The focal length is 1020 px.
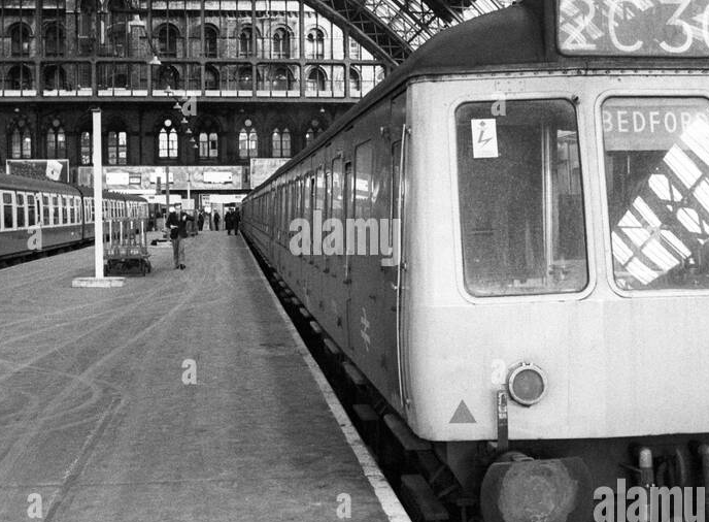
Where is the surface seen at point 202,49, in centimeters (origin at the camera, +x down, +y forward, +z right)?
(-1302, 6314, -936)

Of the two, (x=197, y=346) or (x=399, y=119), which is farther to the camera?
(x=197, y=346)

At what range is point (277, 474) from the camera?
6693 millimetres

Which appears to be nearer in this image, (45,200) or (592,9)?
(592,9)

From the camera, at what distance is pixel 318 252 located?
11050 millimetres

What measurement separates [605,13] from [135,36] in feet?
204

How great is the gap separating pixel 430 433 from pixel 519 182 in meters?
1.29

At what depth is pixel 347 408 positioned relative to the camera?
34.0 feet

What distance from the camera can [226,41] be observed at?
212 ft

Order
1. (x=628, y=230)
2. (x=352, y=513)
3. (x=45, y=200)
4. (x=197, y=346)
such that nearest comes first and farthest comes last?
(x=628, y=230) → (x=352, y=513) → (x=197, y=346) → (x=45, y=200)

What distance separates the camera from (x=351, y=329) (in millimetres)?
8192

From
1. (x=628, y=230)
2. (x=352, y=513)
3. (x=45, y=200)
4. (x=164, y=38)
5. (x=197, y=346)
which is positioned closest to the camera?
(x=628, y=230)

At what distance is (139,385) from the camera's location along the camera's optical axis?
1011 centimetres

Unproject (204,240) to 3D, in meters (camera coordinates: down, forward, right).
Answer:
(-0.99, 50.54, -7.42)

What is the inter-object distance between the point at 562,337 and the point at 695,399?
0.71 metres

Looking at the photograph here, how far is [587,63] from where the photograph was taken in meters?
4.95

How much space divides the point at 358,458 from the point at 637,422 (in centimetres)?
263

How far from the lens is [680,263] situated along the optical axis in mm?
4957

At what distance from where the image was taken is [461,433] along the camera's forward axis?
484 cm

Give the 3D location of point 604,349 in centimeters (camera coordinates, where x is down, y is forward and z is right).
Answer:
(42, 486, 119)

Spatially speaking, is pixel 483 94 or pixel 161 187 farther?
pixel 161 187

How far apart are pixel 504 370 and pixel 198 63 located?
6149cm

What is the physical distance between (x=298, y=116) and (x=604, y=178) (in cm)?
6134
